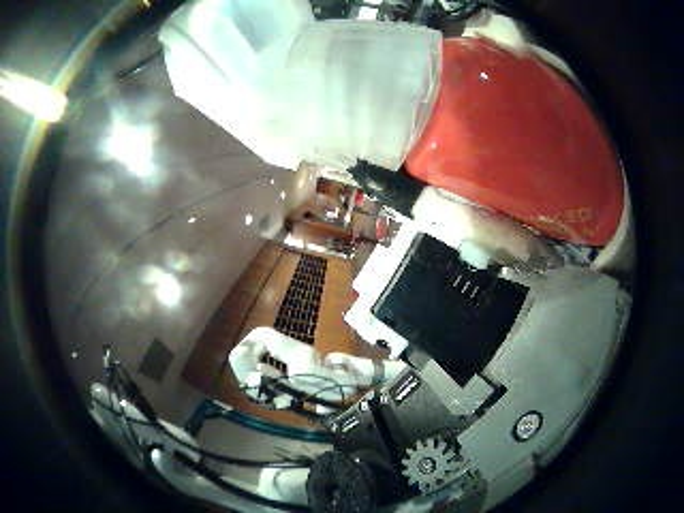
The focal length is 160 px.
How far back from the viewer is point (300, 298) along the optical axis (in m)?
3.626

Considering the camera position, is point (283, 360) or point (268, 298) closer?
point (283, 360)

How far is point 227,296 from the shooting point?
314.5 centimetres

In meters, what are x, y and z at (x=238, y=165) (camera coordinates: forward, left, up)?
(2.339, 1.780, 1.529)

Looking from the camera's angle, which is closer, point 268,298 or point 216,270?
point 216,270

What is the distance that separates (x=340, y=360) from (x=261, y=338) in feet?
0.871

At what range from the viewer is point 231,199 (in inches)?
99.29

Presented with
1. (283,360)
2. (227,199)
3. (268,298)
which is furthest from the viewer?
(268,298)

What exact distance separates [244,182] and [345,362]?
336.1 cm

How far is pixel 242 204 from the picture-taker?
2888 mm

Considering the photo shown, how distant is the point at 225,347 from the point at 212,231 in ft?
6.773

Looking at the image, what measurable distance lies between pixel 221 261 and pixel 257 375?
10.553 feet

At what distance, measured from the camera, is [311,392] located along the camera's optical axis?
0.358 meters

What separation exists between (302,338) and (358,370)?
282.9cm

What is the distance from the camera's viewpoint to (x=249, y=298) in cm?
326.2

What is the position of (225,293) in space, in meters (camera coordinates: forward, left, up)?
(3.055, 2.514, -0.903)

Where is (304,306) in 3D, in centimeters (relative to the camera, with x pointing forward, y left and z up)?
(346.1, 78.4, -119.4)

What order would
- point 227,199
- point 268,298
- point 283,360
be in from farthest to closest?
point 268,298 > point 227,199 > point 283,360

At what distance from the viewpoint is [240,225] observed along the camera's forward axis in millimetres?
3030

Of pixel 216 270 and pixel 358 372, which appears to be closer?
pixel 358 372

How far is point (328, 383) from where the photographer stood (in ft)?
1.238

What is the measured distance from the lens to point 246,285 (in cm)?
350.4

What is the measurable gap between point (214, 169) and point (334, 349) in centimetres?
363.8
